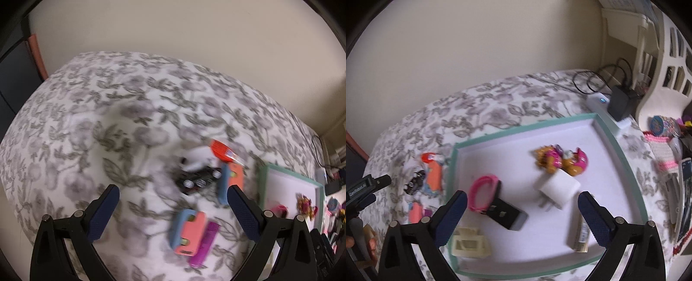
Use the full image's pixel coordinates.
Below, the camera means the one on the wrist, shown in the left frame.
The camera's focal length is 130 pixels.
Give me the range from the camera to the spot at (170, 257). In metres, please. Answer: 0.150 m
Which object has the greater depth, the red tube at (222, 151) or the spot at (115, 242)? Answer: the red tube at (222, 151)
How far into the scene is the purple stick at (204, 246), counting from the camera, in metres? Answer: 0.154 m
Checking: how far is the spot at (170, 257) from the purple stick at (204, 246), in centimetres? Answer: 5.3 cm
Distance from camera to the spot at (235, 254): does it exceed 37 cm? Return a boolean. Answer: false
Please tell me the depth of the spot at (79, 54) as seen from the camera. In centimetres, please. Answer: 44.1 cm
